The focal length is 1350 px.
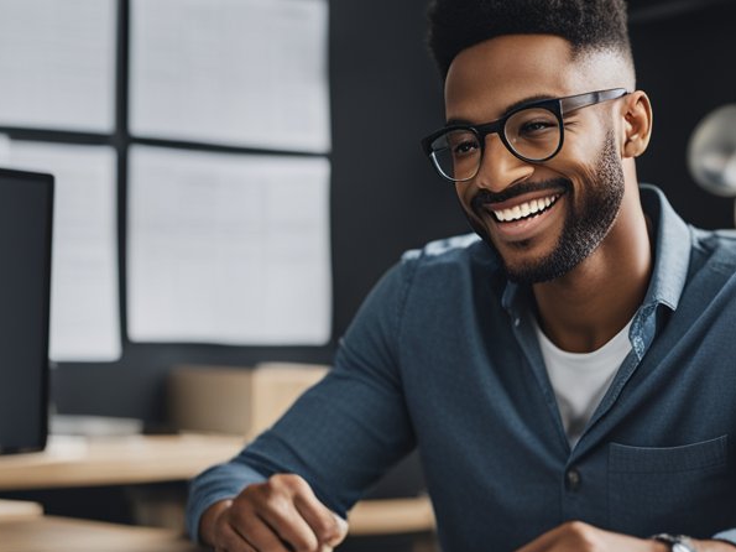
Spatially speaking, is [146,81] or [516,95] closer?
[516,95]

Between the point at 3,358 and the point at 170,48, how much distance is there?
161cm

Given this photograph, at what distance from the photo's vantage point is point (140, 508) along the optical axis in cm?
291

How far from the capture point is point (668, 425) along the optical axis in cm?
144

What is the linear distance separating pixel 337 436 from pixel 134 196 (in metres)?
1.60

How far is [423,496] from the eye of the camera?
315cm

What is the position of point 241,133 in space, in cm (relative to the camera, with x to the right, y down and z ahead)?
(-30, -34, 329)

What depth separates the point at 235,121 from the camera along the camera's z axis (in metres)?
3.28

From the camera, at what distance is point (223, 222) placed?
3.24m

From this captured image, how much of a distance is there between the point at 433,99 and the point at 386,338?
1.98m

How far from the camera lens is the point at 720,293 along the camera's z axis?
4.81 ft

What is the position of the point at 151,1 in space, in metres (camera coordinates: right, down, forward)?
(-0.50, -0.64, 3.19)

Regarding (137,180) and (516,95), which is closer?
(516,95)

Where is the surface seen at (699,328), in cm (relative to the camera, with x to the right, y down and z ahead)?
(36, 6, 145)

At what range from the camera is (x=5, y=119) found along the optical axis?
9.76 ft

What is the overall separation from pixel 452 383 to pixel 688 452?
0.31 metres

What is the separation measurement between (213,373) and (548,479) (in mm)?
1540

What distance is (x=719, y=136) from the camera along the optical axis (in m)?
2.47

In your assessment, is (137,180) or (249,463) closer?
(249,463)

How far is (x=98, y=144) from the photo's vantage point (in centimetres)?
309

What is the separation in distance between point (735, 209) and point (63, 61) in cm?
151
